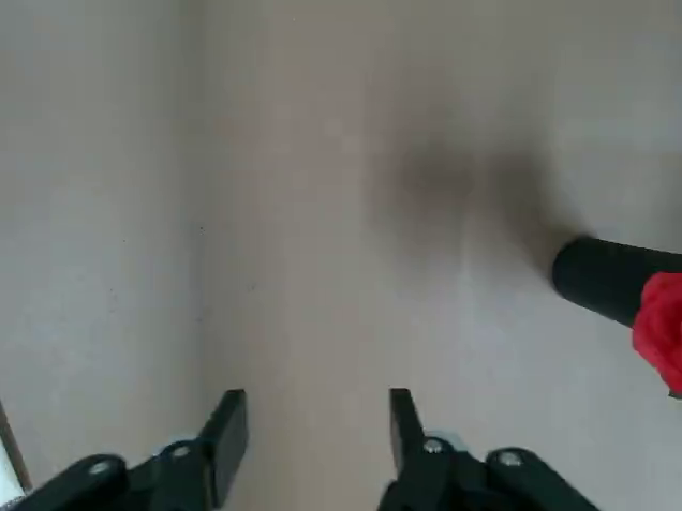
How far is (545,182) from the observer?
0.553 m

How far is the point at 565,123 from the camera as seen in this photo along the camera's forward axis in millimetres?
542

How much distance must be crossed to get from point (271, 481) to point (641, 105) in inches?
28.74

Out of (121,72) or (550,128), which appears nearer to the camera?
(121,72)

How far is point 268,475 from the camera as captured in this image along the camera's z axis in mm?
599

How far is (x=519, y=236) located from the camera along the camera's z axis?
1.847 feet

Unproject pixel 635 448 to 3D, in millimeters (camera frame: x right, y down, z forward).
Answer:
(453, 297, 629)

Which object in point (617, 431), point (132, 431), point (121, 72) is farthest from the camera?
point (617, 431)

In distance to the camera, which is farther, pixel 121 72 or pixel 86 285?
pixel 86 285

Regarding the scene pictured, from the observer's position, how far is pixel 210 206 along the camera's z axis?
0.532m

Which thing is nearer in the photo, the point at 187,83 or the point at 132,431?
the point at 187,83

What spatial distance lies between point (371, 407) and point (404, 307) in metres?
0.154

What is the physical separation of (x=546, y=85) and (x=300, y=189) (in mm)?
345

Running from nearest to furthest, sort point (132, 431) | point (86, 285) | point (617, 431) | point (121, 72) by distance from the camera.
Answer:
point (121, 72), point (86, 285), point (132, 431), point (617, 431)

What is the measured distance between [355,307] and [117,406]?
35.5cm

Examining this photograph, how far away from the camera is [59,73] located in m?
0.496

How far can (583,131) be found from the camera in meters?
0.545

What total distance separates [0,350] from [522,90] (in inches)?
30.03

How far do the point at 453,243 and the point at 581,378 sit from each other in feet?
0.945

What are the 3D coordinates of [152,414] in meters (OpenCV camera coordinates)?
(-0.261, 0.221, 0.573)

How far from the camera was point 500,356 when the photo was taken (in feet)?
1.938

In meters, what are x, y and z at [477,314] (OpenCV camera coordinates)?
(0.191, 0.082, 0.578)

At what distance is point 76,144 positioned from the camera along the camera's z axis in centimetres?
51.0
